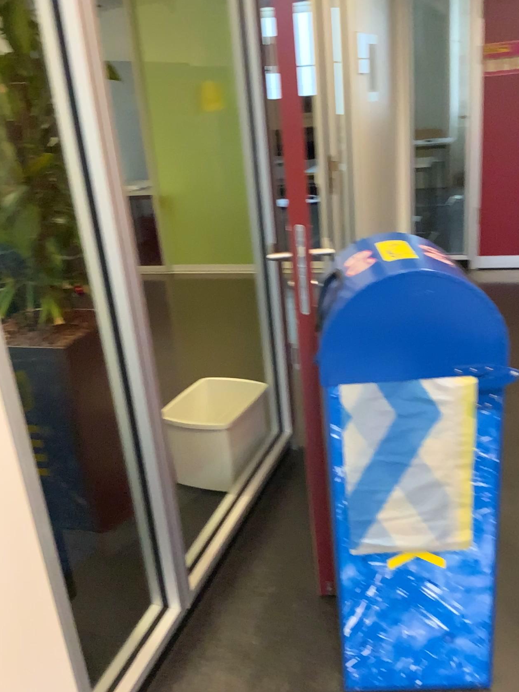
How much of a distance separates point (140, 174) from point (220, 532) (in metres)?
1.19

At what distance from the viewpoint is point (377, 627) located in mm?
1578

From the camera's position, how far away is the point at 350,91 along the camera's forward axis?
343 centimetres

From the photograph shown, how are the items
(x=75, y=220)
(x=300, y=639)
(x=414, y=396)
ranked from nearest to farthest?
(x=414, y=396) < (x=75, y=220) < (x=300, y=639)

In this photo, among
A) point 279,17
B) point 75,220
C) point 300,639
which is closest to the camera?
point 75,220

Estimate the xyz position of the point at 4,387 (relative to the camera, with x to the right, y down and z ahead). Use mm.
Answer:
(-446, 72, 1147)

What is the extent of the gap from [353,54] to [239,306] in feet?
5.58

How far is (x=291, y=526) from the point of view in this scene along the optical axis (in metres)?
2.32

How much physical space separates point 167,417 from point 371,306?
53.1 inches

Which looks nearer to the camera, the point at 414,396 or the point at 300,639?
the point at 414,396

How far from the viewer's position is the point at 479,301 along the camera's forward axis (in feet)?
4.26

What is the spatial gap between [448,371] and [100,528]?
145 centimetres

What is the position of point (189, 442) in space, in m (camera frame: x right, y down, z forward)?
(-0.27, 0.37, 2.50)

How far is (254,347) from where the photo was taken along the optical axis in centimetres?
268

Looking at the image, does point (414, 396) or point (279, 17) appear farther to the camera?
point (279, 17)

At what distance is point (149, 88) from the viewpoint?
2098 millimetres

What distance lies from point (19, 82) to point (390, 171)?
2.97 metres

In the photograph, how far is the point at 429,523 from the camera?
4.77 ft

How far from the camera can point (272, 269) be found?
2541mm

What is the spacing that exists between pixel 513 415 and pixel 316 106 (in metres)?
1.73

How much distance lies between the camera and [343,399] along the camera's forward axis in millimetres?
1366

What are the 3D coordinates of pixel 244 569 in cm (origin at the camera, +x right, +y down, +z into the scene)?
(-5, 72, 212)

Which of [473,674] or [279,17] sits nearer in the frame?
[473,674]
